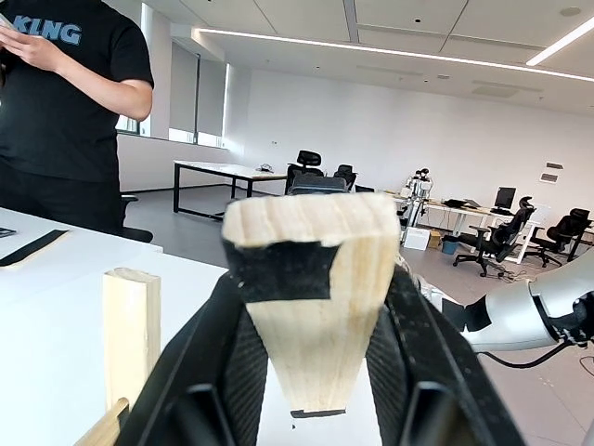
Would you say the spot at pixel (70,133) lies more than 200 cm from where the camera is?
no

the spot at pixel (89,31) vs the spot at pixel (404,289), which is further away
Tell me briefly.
The spot at pixel (89,31) is farther.

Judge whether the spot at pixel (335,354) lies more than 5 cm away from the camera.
yes

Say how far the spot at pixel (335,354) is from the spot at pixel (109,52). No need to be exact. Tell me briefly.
About 125 cm, straight-line.

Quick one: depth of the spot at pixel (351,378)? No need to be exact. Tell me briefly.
Somewhere near 9 cm.

